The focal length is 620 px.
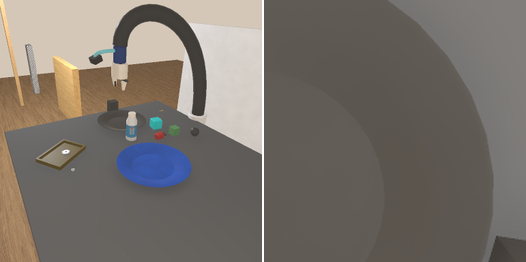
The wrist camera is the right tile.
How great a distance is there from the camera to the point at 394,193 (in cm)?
29.6

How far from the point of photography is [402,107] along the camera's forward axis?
0.921 ft

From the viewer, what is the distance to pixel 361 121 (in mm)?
287

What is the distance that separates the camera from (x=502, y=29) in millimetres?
291

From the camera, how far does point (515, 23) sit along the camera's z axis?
291mm

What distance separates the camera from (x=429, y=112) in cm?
28.0

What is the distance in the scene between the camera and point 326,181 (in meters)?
0.292
